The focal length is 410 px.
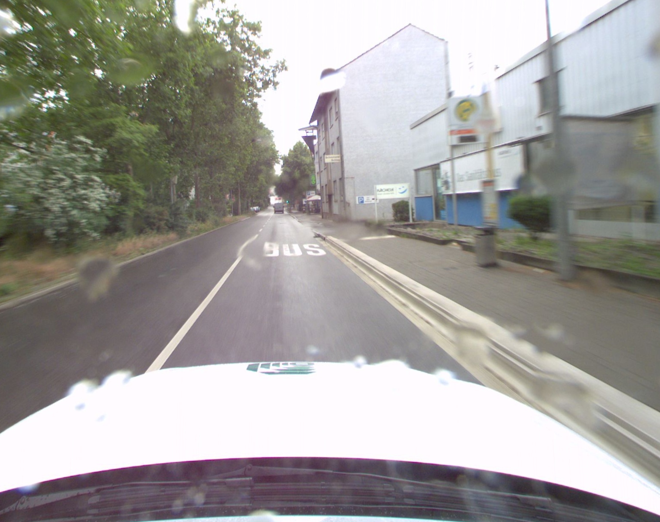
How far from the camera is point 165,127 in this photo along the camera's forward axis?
841 inches

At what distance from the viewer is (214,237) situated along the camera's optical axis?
2100 centimetres

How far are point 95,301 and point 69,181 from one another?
4.89 m

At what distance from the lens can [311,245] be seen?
1596cm

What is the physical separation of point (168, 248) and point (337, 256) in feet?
23.7

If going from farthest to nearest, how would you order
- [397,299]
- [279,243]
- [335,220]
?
[335,220], [279,243], [397,299]

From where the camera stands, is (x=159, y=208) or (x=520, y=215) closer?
(x=520, y=215)

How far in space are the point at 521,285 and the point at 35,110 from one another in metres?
14.0

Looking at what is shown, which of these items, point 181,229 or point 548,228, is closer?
point 548,228

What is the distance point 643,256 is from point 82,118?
1684 cm

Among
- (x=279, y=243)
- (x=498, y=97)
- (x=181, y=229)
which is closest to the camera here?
(x=498, y=97)

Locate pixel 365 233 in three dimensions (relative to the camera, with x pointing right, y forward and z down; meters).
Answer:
(1.38, 18.16, -1.21)

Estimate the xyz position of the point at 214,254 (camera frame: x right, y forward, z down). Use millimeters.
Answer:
(-3845, 13331, -214)

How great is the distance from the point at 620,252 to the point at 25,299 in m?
9.87

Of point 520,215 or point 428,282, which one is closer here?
point 428,282

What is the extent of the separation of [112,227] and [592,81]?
14944 millimetres

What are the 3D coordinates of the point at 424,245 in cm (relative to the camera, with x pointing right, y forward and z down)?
(254, 1209, -48)

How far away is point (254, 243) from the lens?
1716cm

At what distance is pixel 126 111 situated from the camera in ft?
48.9

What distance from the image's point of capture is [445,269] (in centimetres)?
832

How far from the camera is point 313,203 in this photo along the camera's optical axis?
221 feet

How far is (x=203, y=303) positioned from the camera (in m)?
6.46

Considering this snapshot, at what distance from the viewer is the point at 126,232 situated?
1323cm
